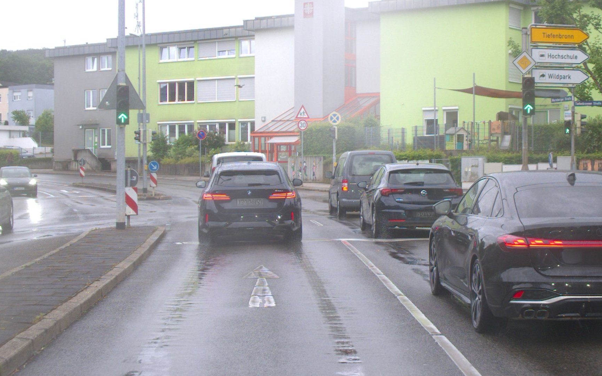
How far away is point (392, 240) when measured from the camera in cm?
2226

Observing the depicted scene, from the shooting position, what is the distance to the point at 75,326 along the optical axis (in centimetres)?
1078

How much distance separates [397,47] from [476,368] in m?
67.2

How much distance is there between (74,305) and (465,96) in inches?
2466

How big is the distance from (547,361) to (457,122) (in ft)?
212

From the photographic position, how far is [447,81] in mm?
73021

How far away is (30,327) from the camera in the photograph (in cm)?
983

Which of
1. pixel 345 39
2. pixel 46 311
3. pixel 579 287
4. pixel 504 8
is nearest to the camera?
pixel 579 287

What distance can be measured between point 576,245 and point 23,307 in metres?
5.11

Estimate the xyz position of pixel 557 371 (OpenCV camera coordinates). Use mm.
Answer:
(1994, 1412, 9300)

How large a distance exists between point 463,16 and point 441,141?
422 inches

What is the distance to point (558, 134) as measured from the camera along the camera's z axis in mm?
68393

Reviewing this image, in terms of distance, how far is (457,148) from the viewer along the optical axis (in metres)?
59.7

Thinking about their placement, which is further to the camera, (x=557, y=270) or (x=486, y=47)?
(x=486, y=47)

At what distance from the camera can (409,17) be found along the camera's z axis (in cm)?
7462

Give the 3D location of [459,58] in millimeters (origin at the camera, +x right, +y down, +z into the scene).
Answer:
(9616, -7823, 72601)

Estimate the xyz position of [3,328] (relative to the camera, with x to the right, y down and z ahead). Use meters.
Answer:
(-2.39, 1.12, 9.64)

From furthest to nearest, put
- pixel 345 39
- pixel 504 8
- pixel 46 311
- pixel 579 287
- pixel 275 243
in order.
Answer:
pixel 345 39, pixel 504 8, pixel 275 243, pixel 46 311, pixel 579 287

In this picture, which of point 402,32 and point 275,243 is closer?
point 275,243

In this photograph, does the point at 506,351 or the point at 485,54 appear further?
the point at 485,54

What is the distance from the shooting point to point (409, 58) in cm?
7469

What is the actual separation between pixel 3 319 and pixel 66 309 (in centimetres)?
90

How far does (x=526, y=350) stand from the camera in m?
9.60
